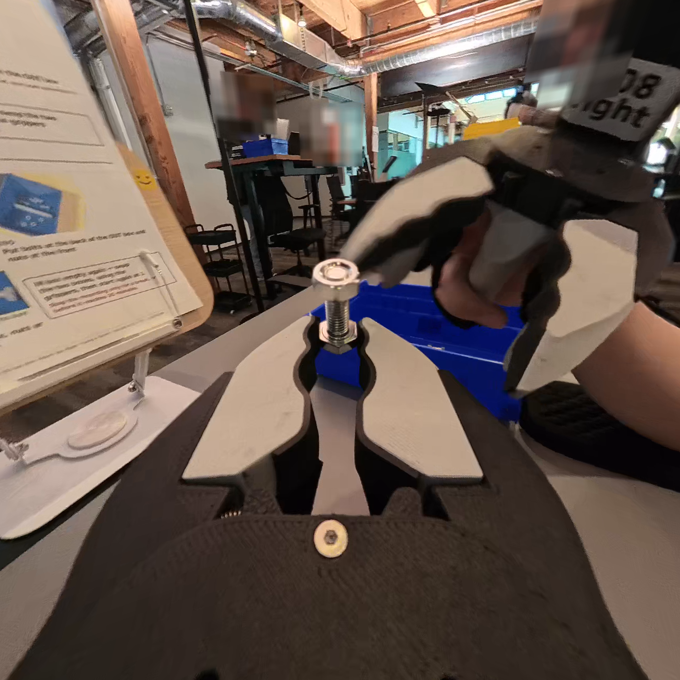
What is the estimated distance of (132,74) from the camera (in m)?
2.151

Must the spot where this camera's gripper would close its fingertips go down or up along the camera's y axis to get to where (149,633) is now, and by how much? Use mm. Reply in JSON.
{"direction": "down", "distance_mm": 50}

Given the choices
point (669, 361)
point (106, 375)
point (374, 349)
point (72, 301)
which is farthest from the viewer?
point (106, 375)

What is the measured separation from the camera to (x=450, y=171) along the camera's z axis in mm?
135

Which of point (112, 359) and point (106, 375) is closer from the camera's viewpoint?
point (112, 359)

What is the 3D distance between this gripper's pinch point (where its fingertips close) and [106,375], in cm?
228.8

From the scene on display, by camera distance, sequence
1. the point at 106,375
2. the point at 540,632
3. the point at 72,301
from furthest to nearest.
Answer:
1. the point at 106,375
2. the point at 72,301
3. the point at 540,632

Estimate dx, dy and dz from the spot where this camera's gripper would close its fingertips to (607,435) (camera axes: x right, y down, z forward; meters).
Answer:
(0.287, 0.112, 0.162)

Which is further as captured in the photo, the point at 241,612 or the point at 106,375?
the point at 106,375

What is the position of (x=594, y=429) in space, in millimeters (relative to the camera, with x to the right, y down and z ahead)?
(280, 98, 314)

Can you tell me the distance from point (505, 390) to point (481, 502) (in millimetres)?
45

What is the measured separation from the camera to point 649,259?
0.108 metres

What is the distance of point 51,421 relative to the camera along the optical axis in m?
1.498

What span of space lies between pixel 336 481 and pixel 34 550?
0.277m

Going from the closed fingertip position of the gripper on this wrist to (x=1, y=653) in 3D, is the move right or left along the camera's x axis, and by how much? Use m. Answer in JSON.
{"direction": "left", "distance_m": 0.235}

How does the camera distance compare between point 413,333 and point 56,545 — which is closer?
point 56,545

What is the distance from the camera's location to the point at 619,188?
0.411 ft

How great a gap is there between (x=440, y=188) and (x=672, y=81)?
9.8 cm

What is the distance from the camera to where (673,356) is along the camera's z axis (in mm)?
242

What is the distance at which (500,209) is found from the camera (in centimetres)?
15.0

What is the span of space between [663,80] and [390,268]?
0.429ft

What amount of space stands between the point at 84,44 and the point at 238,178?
8.096 feet

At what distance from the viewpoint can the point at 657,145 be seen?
141.54 inches

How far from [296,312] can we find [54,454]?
48.2 centimetres

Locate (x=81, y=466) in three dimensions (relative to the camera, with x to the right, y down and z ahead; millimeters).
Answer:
(-299, 146, 330)

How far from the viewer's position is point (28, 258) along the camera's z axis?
10.24 inches

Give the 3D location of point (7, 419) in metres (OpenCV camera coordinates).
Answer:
(-1.787, 0.429, 1.532)
